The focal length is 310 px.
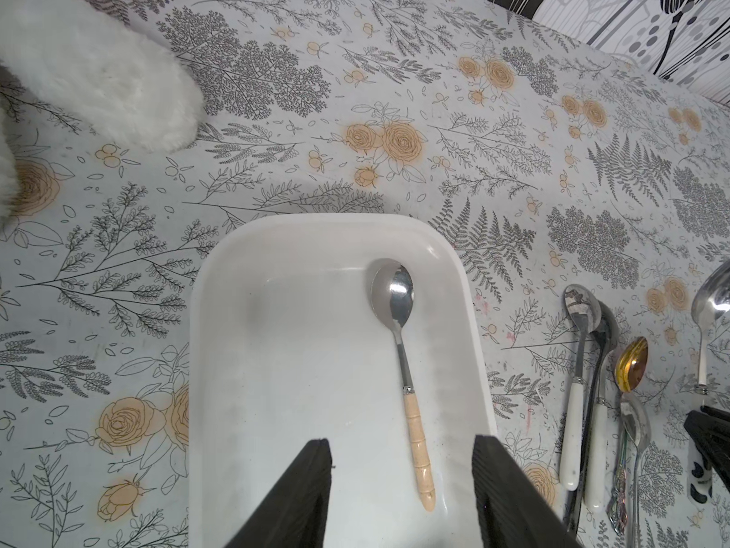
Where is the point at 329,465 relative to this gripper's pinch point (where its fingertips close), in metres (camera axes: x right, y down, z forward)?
(-0.021, 0.005, 0.002)

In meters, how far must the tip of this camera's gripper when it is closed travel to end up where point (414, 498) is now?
0.162

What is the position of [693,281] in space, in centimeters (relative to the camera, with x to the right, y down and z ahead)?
(40.8, 0.9, 33.9)

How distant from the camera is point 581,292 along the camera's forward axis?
0.971ft

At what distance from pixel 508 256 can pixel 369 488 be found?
22.3cm

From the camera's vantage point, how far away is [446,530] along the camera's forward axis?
0.217 metres

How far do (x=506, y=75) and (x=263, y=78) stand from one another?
277 mm

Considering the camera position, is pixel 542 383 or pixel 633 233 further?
pixel 633 233

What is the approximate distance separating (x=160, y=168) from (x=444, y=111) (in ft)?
0.862

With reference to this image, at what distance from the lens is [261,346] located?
22.5 centimetres

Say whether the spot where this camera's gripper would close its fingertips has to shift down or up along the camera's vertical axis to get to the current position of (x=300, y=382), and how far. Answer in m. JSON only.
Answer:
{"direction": "down", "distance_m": 0.021}

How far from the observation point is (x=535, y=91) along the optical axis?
361 millimetres

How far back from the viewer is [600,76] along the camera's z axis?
399 mm

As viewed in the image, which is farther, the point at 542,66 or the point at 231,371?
the point at 542,66

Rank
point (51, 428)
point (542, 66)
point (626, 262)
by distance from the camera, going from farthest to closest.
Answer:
point (542, 66) → point (626, 262) → point (51, 428)

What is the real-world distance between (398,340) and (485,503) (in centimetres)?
16.5

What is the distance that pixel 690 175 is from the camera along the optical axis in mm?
390

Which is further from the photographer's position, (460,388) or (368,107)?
(368,107)

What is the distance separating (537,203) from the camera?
1.039 ft

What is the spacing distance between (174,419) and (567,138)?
462 mm

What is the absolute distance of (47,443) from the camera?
0.196 metres

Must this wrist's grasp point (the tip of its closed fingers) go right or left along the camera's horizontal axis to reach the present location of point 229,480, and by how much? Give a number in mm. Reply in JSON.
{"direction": "left", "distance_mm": 89}

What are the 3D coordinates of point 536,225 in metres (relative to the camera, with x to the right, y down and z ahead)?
(0.183, -0.048, 0.309)

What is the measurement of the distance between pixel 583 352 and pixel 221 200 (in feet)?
1.114

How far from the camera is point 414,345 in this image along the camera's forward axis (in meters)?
0.247

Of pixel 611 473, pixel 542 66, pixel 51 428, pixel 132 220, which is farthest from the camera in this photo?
pixel 542 66

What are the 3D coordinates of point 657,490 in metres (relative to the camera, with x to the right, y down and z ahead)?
(0.278, 0.192, 0.262)
